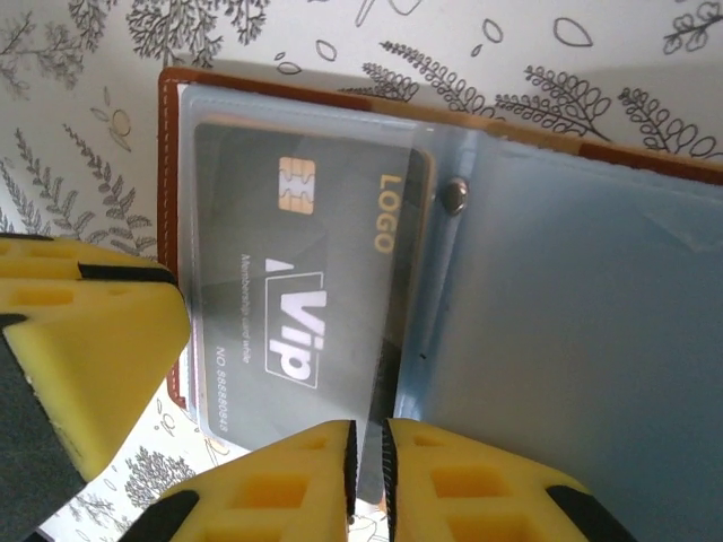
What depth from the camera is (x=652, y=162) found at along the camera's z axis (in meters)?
0.07

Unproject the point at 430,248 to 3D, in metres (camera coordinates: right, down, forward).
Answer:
(0.012, -0.004, 0.083)

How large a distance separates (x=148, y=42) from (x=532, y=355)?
12.0 centimetres

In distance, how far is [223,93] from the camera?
9.5 centimetres

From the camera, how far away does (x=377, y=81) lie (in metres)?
0.09

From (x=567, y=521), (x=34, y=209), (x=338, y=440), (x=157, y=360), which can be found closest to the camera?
(x=567, y=521)

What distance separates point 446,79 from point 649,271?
49 mm

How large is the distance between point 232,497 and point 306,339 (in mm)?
42

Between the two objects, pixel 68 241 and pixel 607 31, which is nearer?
pixel 607 31

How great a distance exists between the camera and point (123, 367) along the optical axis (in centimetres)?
8.9

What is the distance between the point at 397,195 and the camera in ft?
0.27

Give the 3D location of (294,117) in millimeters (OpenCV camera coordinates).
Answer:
(-14, -30, 88)

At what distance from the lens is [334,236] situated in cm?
9.0

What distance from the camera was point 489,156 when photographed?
0.242ft

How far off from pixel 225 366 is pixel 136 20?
0.307 ft

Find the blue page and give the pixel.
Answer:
(576, 329)

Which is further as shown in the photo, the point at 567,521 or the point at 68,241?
the point at 68,241

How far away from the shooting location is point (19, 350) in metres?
0.07
